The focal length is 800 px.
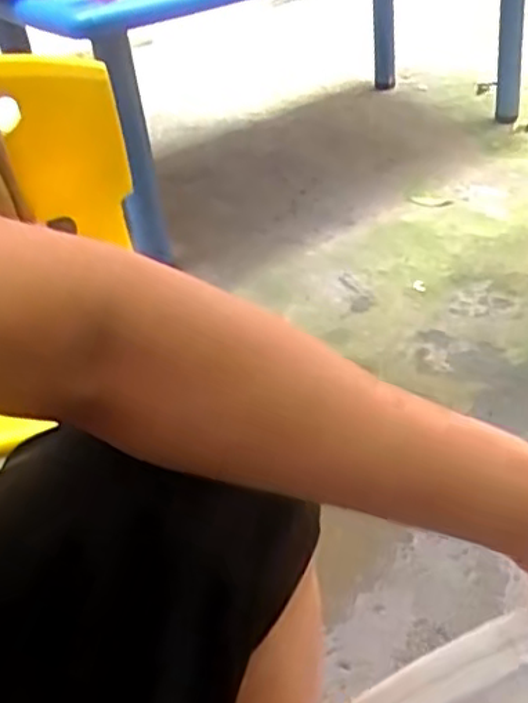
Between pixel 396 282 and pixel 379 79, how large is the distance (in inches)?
33.79

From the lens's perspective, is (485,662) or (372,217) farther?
(372,217)

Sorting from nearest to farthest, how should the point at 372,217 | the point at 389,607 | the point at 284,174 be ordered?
the point at 389,607 < the point at 372,217 < the point at 284,174

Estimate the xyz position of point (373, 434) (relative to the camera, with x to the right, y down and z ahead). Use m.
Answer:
(0.048, 0.036, 0.351)

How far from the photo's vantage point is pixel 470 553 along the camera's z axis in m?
0.86

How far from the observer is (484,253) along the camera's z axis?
137.9cm

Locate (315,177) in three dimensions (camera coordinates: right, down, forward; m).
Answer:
(0.106, -0.359, 1.622)

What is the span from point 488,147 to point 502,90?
123mm

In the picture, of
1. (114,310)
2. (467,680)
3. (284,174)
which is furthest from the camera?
(284,174)

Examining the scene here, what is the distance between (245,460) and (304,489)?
0.102 ft

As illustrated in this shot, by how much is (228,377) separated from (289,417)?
0.106 feet

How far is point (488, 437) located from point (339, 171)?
135.7 centimetres

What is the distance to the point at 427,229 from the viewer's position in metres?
1.45

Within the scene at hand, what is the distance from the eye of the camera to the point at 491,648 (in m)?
0.41

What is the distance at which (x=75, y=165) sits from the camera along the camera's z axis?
2.861ft

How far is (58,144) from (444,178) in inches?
36.55

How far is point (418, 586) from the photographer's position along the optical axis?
0.84 m

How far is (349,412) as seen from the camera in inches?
13.73

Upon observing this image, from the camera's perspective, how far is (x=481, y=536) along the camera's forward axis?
374 mm

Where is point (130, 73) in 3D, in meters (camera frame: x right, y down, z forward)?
(-0.200, -0.416, 1.185)

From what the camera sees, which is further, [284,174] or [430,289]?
[284,174]

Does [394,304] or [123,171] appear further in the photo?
[394,304]

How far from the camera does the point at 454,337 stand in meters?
1.21
